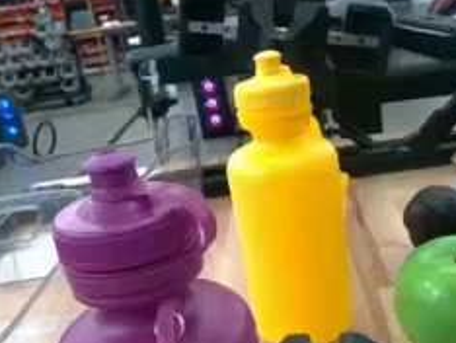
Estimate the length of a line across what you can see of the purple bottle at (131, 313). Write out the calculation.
True span ≈ 5.7 cm
Edge pixels: (59, 340), (217, 283)
Apparent span = sqrt((217 - 59)^2 + (340 - 283)^2) = 168 px
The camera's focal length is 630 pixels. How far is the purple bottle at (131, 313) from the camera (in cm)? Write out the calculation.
Depth = focal length * true span / apparent span = 630 * 5.7 / 168 = 21.4 cm
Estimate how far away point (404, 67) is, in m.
1.045
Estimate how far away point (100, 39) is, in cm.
494.4
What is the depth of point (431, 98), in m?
1.061
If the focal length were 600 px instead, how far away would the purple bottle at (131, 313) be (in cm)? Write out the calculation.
Depth = focal length * true span / apparent span = 600 * 5.7 / 168 = 20.4 cm
